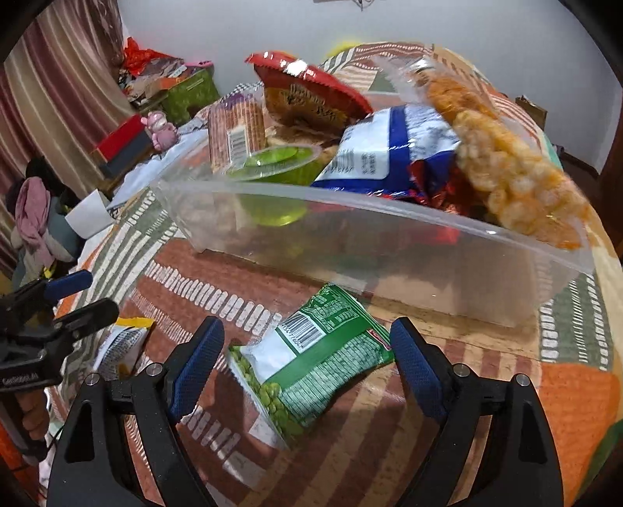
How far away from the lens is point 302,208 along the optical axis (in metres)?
0.100

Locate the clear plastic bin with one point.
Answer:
[389, 250]

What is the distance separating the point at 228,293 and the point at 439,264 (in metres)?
0.127

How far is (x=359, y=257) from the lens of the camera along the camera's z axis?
0.114 meters

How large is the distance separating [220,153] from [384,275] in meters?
0.131

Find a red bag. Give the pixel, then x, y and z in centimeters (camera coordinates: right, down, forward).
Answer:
[312, 90], at (0.5, -10.7, 12.6)

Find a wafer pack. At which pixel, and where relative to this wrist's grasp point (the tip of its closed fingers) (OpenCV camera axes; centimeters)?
(234,133), offset (-5.0, -12.3, 1.6)

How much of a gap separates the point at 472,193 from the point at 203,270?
7.20 inches

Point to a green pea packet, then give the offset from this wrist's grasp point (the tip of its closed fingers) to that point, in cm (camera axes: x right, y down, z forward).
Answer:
(312, 359), offset (0.2, 0.7, -3.0)

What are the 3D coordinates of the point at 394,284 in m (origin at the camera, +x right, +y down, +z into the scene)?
(0.047, 0.013, 0.120)

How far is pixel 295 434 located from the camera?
0.295 ft

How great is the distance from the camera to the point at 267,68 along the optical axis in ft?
0.389

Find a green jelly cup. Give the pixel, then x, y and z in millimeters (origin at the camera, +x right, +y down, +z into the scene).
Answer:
[277,164], at (-14, -49, 117)

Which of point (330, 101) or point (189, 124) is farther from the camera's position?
point (189, 124)

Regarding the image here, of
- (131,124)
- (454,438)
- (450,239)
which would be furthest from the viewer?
(131,124)

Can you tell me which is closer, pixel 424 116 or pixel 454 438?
pixel 454 438

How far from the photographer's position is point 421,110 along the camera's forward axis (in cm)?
10.0

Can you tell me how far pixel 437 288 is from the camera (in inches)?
4.17

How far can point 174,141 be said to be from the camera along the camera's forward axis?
0.841 metres

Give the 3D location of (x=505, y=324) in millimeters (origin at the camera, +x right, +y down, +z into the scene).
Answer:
(120, 39, 102)

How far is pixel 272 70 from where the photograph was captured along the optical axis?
0.120 metres

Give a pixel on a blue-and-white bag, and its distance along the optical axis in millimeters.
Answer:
[389, 148], 98 millimeters
